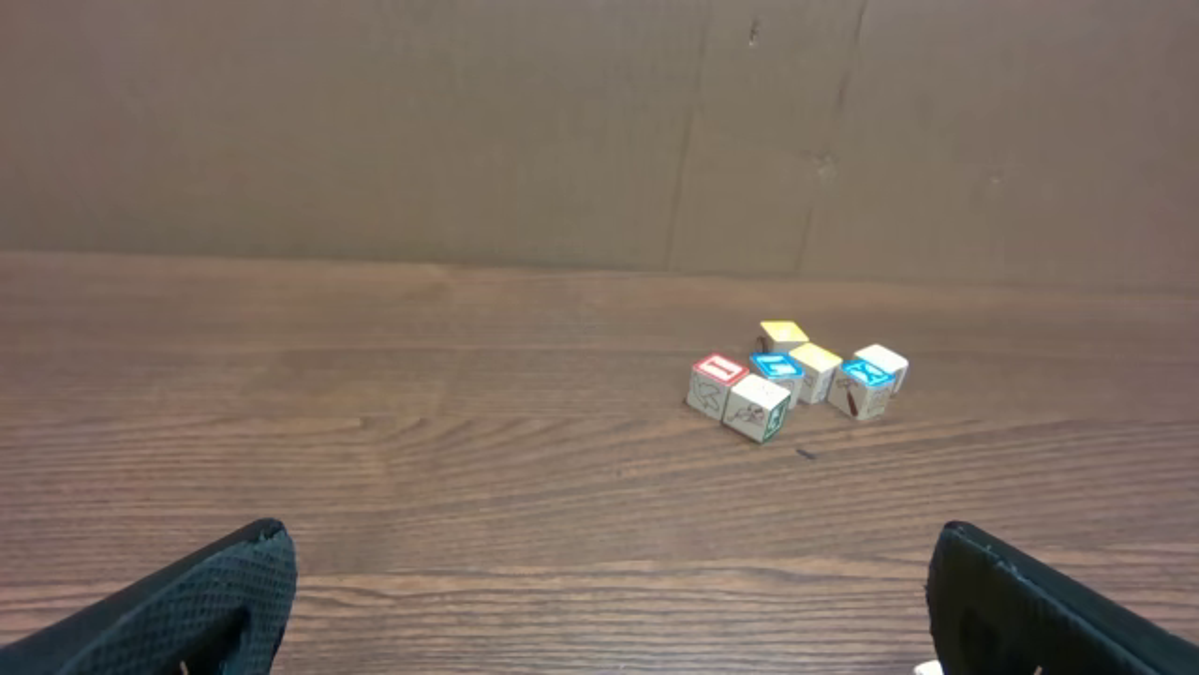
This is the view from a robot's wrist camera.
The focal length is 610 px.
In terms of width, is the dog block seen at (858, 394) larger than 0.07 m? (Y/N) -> N
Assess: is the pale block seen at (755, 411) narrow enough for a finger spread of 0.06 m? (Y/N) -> Y
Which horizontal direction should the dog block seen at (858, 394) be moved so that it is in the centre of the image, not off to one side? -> left
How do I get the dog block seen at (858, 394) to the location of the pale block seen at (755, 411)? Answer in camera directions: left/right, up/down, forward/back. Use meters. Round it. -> left by 0.08 m, down by 0.01 m, back by 0.04 m
